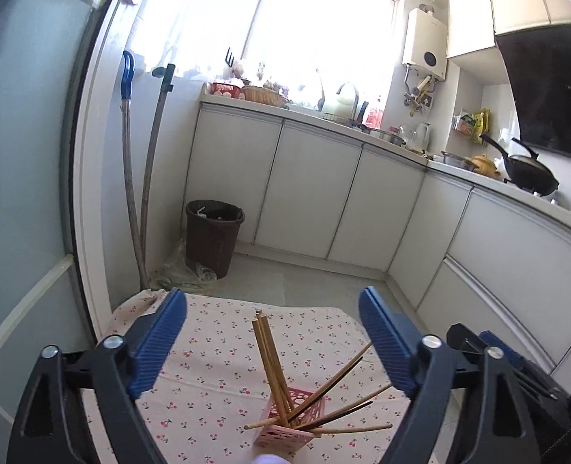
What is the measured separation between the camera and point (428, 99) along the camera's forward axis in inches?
58.47

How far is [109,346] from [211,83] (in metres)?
1.30

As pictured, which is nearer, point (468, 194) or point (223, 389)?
point (223, 389)

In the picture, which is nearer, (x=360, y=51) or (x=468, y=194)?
(x=468, y=194)

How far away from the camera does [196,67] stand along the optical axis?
0.80 meters

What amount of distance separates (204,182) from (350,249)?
846 mm

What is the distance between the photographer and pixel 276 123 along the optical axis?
3.524 ft

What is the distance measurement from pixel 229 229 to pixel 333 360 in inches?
26.34

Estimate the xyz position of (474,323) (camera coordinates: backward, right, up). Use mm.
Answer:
(-681, 701, -340)

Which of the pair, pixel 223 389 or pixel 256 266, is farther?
pixel 256 266

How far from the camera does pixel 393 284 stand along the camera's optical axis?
4.379 feet

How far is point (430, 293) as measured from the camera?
3.260ft

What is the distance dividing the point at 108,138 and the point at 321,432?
0.66 meters

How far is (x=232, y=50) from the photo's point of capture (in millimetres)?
1199

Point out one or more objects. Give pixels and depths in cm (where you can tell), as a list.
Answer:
- cherry-print cloth [201, 399]: 32.6 cm
- pink perforated holder [290, 419]: 27.3 cm
- brown bin [213, 237]: 96.6 cm
- frosted glass door [11, 164]

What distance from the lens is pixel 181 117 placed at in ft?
2.81

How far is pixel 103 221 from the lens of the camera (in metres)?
0.49

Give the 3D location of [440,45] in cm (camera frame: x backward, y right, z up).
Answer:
(-118.5, 117.9, 136.7)
